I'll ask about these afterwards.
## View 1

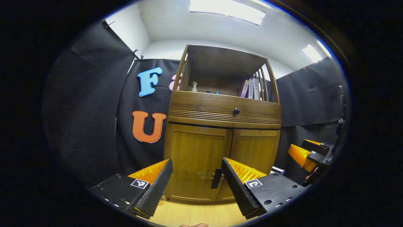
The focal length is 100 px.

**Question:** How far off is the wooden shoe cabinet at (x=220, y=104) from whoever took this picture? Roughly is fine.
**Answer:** 378 mm

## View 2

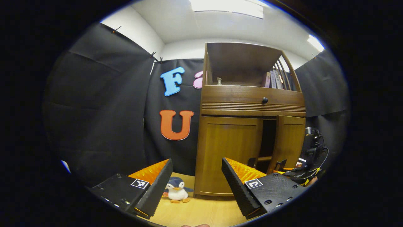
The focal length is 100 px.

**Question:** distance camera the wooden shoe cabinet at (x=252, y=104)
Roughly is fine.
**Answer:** 362 mm

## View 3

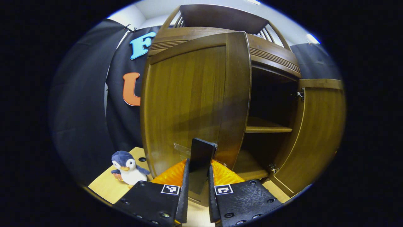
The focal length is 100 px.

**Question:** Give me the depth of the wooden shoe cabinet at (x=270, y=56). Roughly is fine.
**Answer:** 195 mm

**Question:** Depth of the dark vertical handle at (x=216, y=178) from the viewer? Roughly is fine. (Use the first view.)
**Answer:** 365 mm

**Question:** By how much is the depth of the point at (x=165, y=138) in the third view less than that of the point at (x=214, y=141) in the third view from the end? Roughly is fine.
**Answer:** 157 mm

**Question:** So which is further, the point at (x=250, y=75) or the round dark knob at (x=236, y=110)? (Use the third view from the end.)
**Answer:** the point at (x=250, y=75)

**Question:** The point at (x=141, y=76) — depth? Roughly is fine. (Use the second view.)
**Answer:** 743 mm

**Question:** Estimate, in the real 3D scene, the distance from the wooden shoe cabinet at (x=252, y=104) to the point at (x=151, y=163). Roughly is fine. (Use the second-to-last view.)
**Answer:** 995 mm

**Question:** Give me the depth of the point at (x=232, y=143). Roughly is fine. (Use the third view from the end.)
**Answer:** 372 mm

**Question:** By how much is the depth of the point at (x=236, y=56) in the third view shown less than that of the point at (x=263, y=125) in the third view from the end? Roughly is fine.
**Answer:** 264 mm

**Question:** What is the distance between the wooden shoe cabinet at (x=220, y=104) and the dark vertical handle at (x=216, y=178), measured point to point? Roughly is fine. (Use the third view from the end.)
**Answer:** 373 mm

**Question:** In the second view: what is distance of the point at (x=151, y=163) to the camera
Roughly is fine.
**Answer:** 786 mm

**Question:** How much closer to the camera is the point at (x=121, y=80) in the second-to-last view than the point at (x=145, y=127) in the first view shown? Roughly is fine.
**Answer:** 194 mm

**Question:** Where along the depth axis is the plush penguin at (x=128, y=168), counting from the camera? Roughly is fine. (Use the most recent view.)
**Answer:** 247 mm

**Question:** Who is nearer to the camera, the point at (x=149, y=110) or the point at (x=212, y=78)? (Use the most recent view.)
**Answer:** the point at (x=212, y=78)

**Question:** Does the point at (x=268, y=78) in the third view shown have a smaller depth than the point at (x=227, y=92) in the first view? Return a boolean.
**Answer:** true

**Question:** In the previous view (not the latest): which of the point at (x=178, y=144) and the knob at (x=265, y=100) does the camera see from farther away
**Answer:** the point at (x=178, y=144)

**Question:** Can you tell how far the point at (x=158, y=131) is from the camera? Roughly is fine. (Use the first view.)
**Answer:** 736 mm

